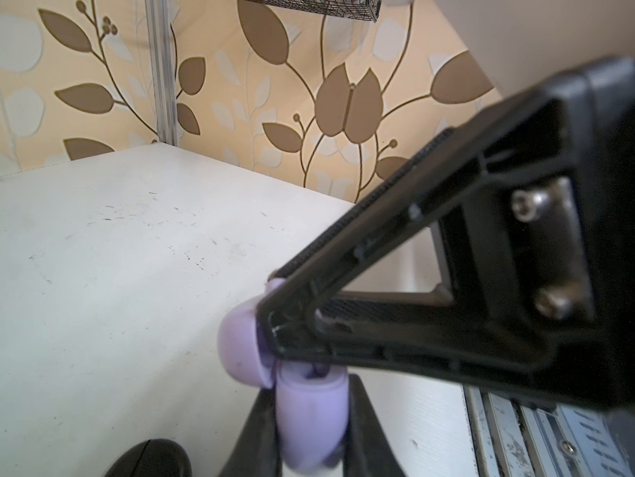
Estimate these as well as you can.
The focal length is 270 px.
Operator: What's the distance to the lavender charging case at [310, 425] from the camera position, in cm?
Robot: about 6.6 cm
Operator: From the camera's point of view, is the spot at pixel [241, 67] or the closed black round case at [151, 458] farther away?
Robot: the spot at pixel [241, 67]
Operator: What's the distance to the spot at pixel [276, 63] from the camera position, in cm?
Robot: about 59.3 cm
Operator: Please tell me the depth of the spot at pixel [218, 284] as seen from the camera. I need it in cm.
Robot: about 31.6 cm
